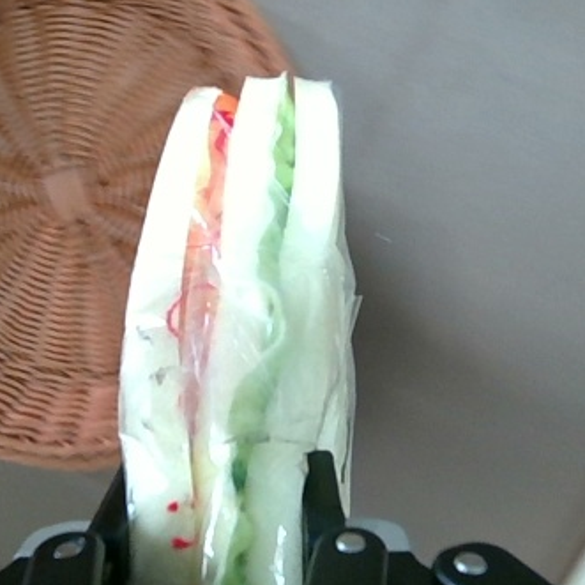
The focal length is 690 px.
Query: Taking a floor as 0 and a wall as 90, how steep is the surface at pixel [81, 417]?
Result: around 58°
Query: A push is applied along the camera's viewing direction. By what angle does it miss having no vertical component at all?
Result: around 76°
